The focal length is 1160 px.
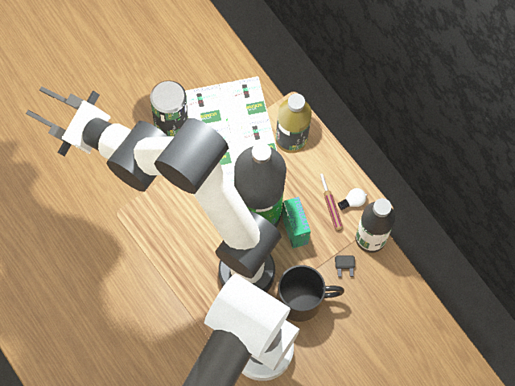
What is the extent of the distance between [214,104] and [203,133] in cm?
51.2

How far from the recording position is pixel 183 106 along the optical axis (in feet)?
6.921

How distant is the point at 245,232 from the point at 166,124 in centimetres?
36.3

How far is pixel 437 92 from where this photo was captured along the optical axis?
2.498 meters

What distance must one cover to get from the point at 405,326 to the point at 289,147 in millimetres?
395

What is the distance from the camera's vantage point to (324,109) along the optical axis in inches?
119.89

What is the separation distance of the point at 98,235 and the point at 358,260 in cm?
48.2

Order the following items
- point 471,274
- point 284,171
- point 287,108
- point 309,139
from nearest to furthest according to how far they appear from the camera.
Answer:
point 284,171, point 287,108, point 309,139, point 471,274

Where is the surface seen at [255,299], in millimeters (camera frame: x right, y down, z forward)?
(-3, 146, 1594)

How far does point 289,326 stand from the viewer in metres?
1.942

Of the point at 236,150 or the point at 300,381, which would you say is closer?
the point at 300,381

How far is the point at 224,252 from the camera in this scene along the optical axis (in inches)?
75.52

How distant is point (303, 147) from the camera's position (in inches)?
86.85

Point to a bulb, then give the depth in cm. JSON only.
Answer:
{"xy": [353, 199], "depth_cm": 214.5}

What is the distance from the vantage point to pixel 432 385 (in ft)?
6.762

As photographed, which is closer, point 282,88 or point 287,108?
point 287,108

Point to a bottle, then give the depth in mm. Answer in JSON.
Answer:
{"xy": [293, 124], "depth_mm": 2089}

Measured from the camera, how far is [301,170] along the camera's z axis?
219.5 centimetres

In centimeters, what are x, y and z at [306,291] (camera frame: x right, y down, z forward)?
(9.0, 17.9, 210.9)
